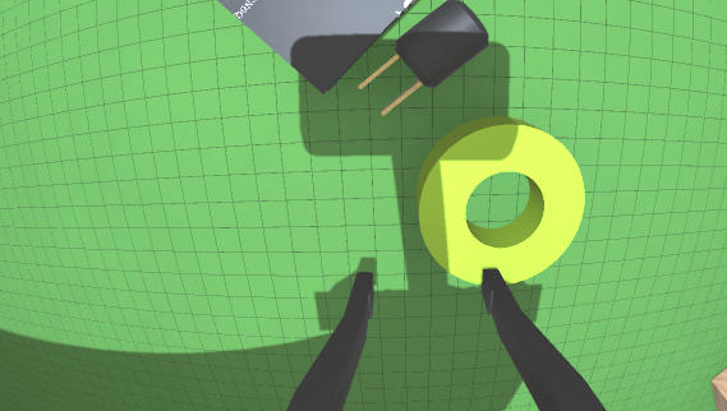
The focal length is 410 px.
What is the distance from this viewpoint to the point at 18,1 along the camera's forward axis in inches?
5.74

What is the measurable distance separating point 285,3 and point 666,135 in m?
0.174

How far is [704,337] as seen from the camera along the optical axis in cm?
19.5

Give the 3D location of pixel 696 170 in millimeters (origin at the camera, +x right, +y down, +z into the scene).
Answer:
(165, -17, 158)

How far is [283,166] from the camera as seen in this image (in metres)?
0.171

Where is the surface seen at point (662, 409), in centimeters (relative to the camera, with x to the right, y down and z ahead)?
(21.5, 15.3, 22.0)

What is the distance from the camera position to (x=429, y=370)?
0.207 metres

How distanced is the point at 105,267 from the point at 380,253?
0.152m

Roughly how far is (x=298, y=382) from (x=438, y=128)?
0.156m

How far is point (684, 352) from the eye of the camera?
0.200 m

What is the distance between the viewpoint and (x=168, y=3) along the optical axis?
14.7cm

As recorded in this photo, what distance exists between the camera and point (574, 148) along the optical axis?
0.523ft

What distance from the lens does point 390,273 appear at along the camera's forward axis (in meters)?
0.186
